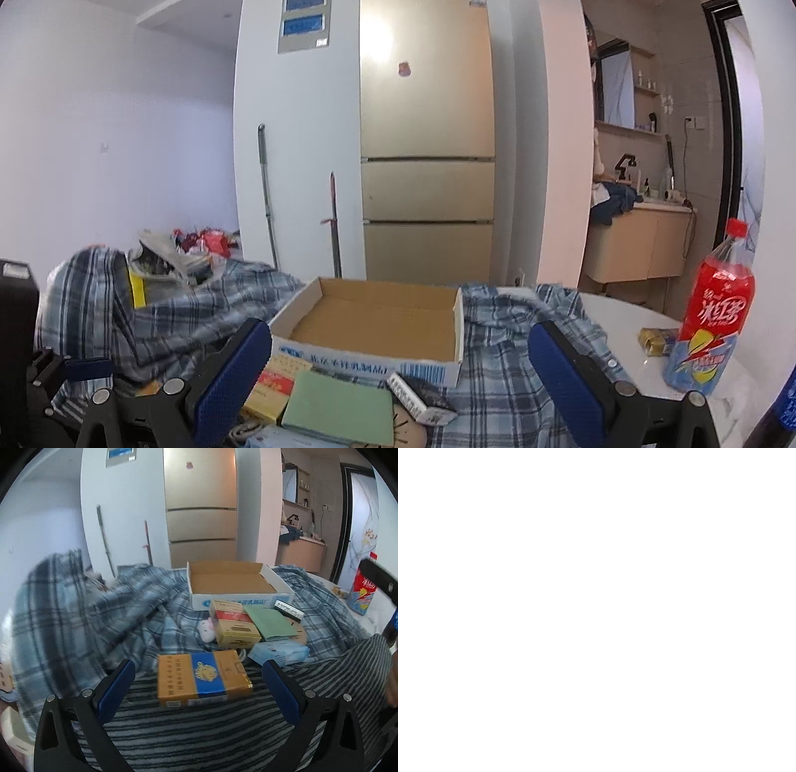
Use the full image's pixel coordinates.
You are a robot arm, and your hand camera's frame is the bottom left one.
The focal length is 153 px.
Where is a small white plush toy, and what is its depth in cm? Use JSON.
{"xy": [206, 629], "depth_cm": 24.0}
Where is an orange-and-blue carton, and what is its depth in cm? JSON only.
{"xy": [203, 677], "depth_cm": 13.4}
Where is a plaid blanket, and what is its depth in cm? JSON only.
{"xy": [82, 609], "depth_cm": 11.2}
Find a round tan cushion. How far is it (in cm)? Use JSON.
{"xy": [300, 633], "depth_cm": 23.2}
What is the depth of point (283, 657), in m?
0.16
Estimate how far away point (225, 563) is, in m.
0.43
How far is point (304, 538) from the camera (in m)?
1.17
